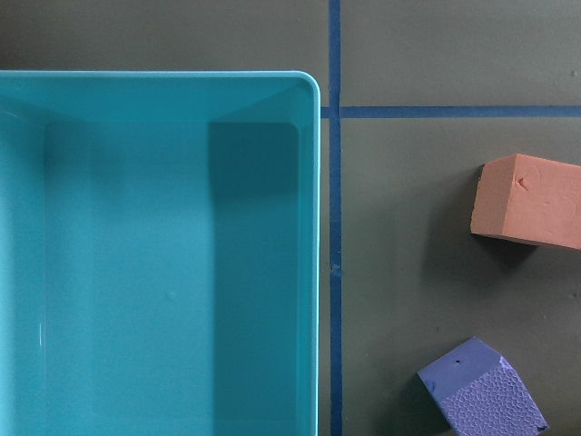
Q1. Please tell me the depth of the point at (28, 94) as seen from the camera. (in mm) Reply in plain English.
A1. From the viewpoint of this photo, the point at (28, 94) is 296 millimeters away.

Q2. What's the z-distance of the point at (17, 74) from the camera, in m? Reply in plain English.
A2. Looking through the camera, the point at (17, 74) is about 0.264 meters away.

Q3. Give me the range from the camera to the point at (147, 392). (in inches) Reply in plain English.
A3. The point at (147, 392) appears at a camera distance of 14.4 inches.

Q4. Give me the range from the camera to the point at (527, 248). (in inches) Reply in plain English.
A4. Looking through the camera, the point at (527, 248) is about 14.4 inches away.

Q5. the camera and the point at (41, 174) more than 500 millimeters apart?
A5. no

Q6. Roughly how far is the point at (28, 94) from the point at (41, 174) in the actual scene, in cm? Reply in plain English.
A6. The distance from the point at (28, 94) to the point at (41, 174) is 8.5 centimeters.

